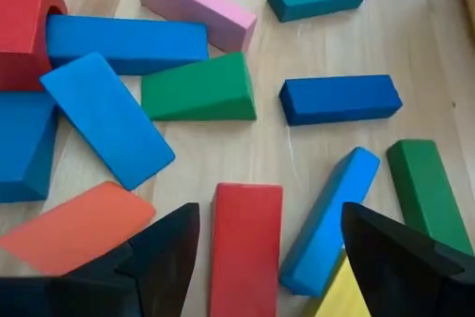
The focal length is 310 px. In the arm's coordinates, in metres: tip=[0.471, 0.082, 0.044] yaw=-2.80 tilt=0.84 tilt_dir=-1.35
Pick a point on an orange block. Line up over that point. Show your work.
Orange block: pixel (84, 228)
Going straight down, the gripper lands at: (259, 230)
Gap right in the image ≈ -0.069 m
Gap up in the image ≈ -0.004 m
Image right, in the arm's axes = (cos(yaw), sin(yaw)) = (cos(-2.80), sin(-2.80)) = (-0.942, -0.335)
Image up, in the arm's axes = (-sin(yaw), cos(yaw)) = (0.335, -0.942)
Move = gap right × image right + gap up × image up = -0.069 × (-0.942, -0.335) + (-0.004) × (0.335, -0.942) = (0.064, 0.027) m
Goal = tip + move = (0.471, 0.082) + (0.064, 0.027) = (0.535, 0.109) m
Distance to move = √(0.064² + 0.027²) = 0.069 m
Lined up already (within 0.02 m)? 0.069 ≥ 0.02, so no
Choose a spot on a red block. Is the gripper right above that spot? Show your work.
Red block: pixel (246, 203)
Going straight down, the gripper lands at: (259, 230)
Gap right in the image ≈ -0.006 m
Gap up in the image ≈ 0.010 m
Image right, in the arm's axes = (cos(yaw), sin(yaw)) = (cos(-2.80), sin(-2.80)) = (-0.942, -0.335)
Image up, in the arm's axes = (-sin(yaw), cos(yaw)) = (0.335, -0.942)
Move = gap right × image right + gap up × image up = -0.006 × (-0.942, -0.335) + 0.010 × (0.335, -0.942) = (0.009, -0.007) m
Goal = tip + move = (0.471, 0.082) + (0.009, -0.007) = (0.480, 0.075) m
Distance to move = √(0.009² + (-0.007)²) = 0.011 m
Lined up (within 0.02 m)? 0.011 < 0.02, so yes
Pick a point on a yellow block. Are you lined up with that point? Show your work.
Yellow block: pixel (337, 312)
Going straight down, the gripper lands at: (259, 230)
Gap right in the image ≈ 0.035 m
Gap up in the image ≈ -0.033 m
Image right, in the arm's axes = (cos(yaw), sin(yaw)) = (cos(-2.80), sin(-2.80)) = (-0.942, -0.335)
Image up, in the arm's axes = (-sin(yaw), cos(yaw)) = (0.335, -0.942)
Move = gap right × image right + gap up × image up = 0.035 × (-0.942, -0.335) + (-0.033) × (0.335, -0.942) = (-0.044, 0.019) m
Goal = tip + move = (0.471, 0.082) + (-0.044, 0.019) = (0.427, 0.101) m
Distance to move = √((-0.044)² + 0.019²) = 0.048 m
Lined up (within 0.02 m)? 0.048 ≥ 0.02, so no
